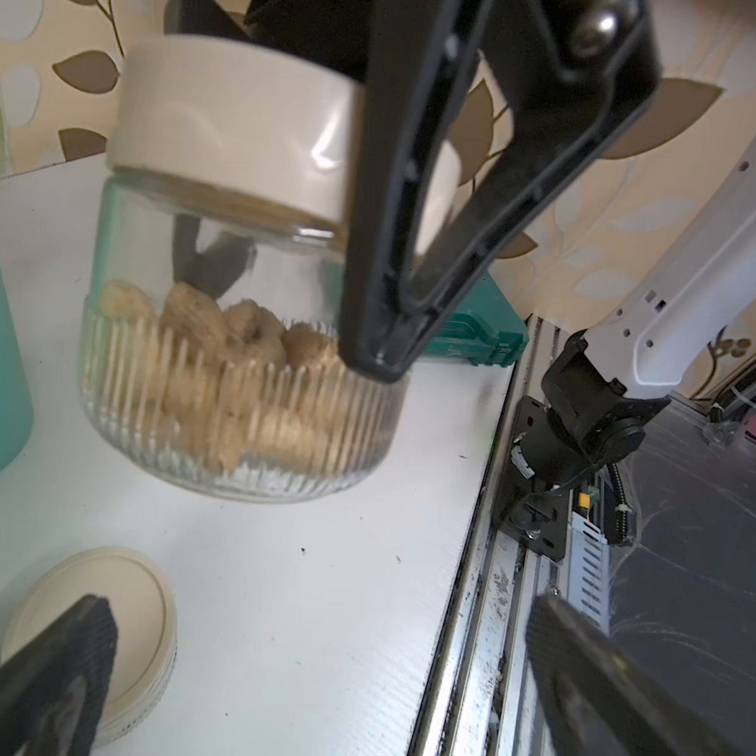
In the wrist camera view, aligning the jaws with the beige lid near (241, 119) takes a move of 1.5 centimeters to the left and 9.3 centimeters up.
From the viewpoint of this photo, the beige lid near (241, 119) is 7.7 centimeters away.
